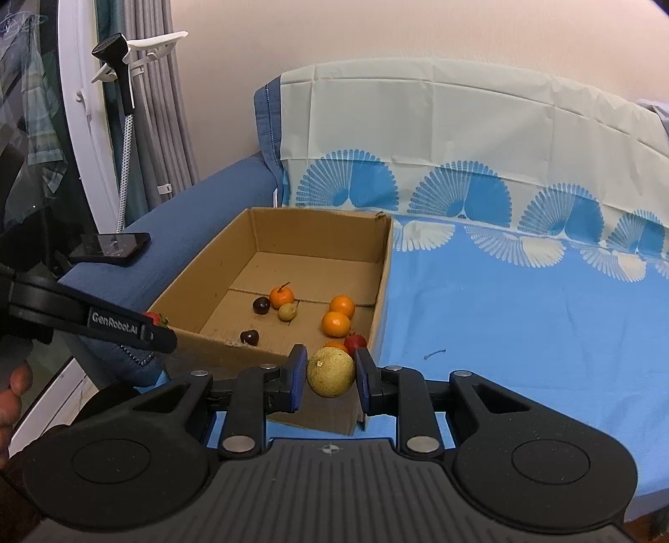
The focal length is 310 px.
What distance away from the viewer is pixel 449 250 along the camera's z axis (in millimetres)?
665

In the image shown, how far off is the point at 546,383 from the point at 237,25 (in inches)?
49.97

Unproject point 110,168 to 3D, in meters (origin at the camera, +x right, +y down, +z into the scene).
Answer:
(-0.847, -0.426, 0.923)

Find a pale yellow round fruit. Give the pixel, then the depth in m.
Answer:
(330, 373), 0.123 m

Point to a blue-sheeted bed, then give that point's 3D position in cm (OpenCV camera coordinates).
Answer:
(523, 326), at (32.9, 7.9, 46.4)

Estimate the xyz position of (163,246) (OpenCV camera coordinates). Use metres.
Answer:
(-0.283, -0.057, 0.472)

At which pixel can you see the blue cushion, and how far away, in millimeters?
(201, 201), 610 millimeters

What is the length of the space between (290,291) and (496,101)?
0.66 metres

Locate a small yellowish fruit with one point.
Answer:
[287,312]

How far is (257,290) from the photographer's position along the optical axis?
0.55 m

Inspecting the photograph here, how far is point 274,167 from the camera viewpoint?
0.81 metres

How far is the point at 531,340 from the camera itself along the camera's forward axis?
1.433 ft

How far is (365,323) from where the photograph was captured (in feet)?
1.55

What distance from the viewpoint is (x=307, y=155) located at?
2.553 feet

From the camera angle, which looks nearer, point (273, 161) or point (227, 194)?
point (227, 194)

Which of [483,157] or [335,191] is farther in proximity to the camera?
[335,191]

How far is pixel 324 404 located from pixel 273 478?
0.29m

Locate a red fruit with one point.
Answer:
[155,317]

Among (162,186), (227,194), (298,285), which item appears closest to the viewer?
(298,285)

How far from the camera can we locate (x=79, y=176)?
0.86 meters

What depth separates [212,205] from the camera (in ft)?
2.00

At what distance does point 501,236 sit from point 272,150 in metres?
0.65

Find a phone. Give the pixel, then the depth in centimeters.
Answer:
[111, 247], 41.6 centimeters
